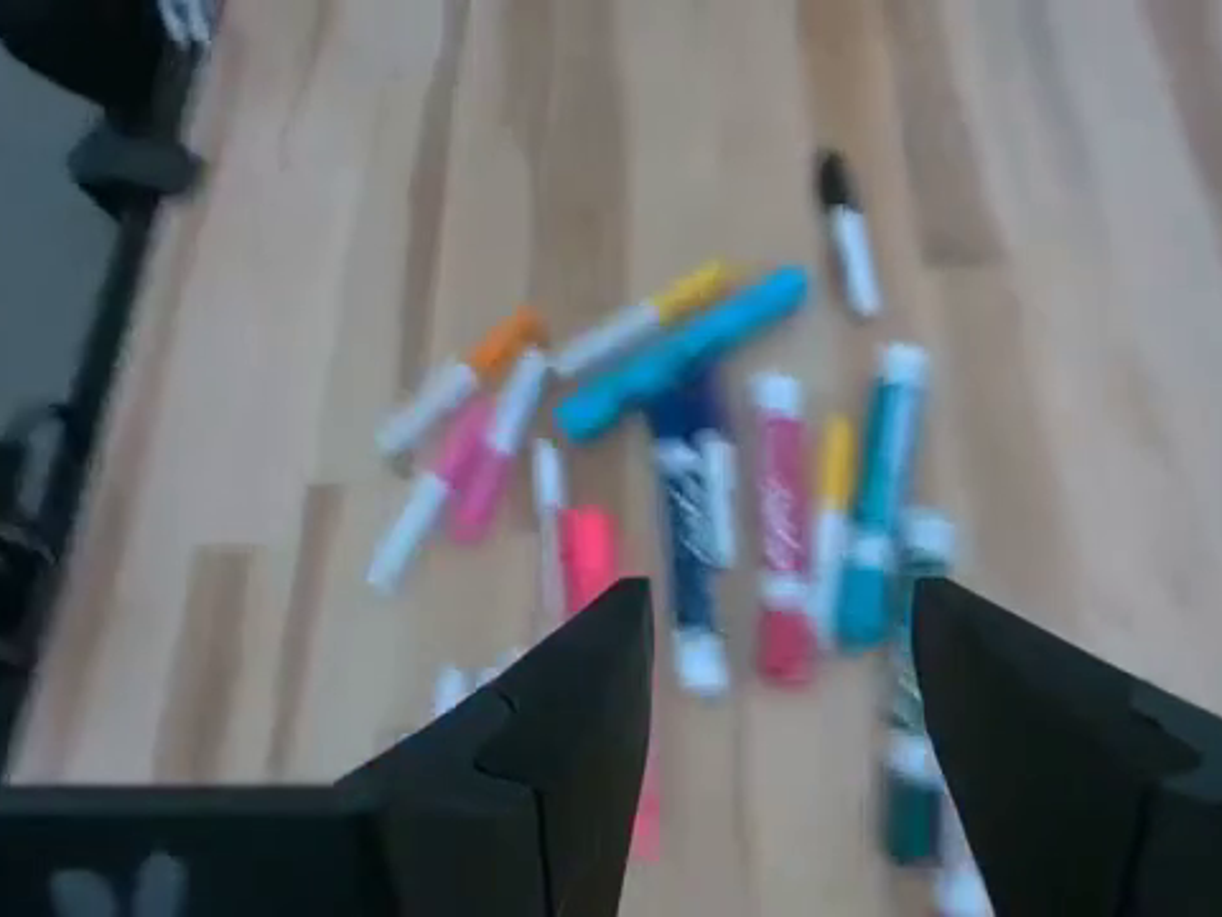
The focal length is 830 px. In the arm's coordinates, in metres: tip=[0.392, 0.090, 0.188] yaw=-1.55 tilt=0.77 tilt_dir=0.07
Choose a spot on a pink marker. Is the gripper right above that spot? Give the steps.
Pink marker: at (787, 635)
Spot straight below the gripper: (763, 743)
Error right in the image ≈ 0.009 m
Error up in the image ≈ 0.035 m
Image right, in the arm's axes = (cos(yaw), sin(yaw)) = (cos(-1.55), sin(-1.55)) = (0.021, -1.000)
Image up, in the arm's axes = (-sin(yaw), cos(yaw)) = (1.000, 0.021)
Move = error right × image right + error up × image up = 0.009 × (0.021, -1.000) + 0.035 × (1.000, 0.021) = (0.035, -0.008) m
Goal = tip + move = (0.392, 0.090) + (0.035, -0.008) = (0.427, 0.082) m
Length of the move = √(0.035² + (-0.008)²) = 0.036 m
Lined up (within 0.02 m)? 0.036 ≥ 0.02, so no
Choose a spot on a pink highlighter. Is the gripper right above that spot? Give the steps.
Pink highlighter: at (584, 523)
Spot straight below the gripper: (763, 743)
Error right in the image ≈ -0.066 m
Error up in the image ≈ 0.079 m
Image right, in the arm's axes = (cos(yaw), sin(yaw)) = (cos(-1.55), sin(-1.55)) = (0.021, -1.000)
Image up, in the arm's axes = (-sin(yaw), cos(yaw)) = (1.000, 0.021)
Move = error right × image right + error up × image up = -0.066 × (0.021, -1.000) + 0.079 × (1.000, 0.021) = (0.078, 0.068) m
Goal = tip + move = (0.392, 0.090) + (0.078, 0.068) = (0.470, 0.158) m
Length of the move = √(0.078² + 0.068²) = 0.103 m
Lined up (within 0.02 m)? 0.103 ≥ 0.02, so no
